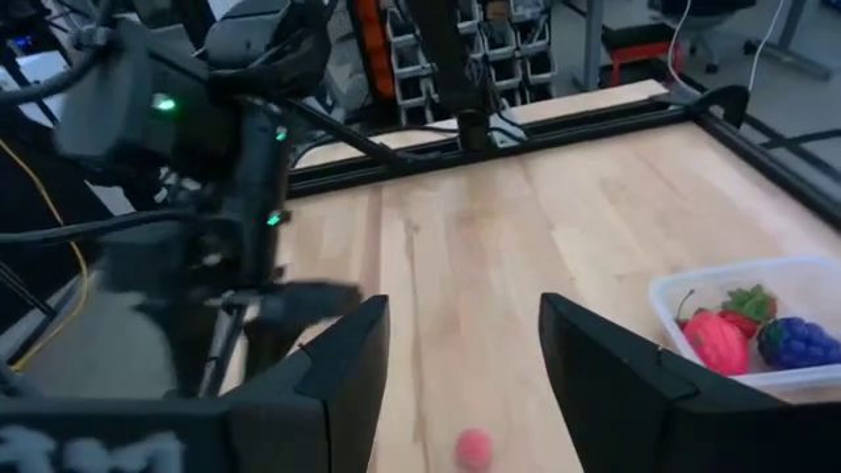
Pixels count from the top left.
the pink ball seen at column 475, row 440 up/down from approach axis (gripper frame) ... 10 in down
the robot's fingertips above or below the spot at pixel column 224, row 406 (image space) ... above
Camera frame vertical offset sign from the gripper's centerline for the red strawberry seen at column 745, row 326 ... down
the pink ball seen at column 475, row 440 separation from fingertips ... 12 in
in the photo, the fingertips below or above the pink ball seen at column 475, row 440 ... above
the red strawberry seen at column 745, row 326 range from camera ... 15 in
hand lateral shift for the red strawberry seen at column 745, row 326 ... 11 in right
